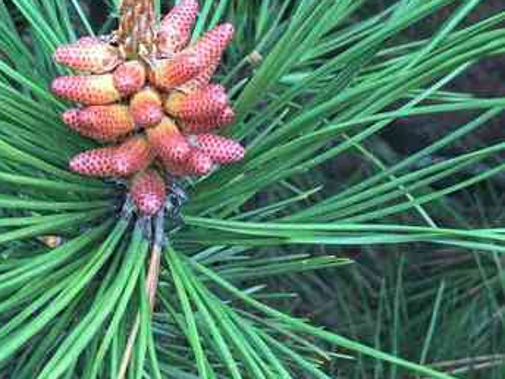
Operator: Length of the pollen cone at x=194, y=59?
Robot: 0.6 in
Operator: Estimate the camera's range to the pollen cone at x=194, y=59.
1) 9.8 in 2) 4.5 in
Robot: 1
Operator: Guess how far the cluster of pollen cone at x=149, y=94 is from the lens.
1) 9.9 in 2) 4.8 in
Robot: 1
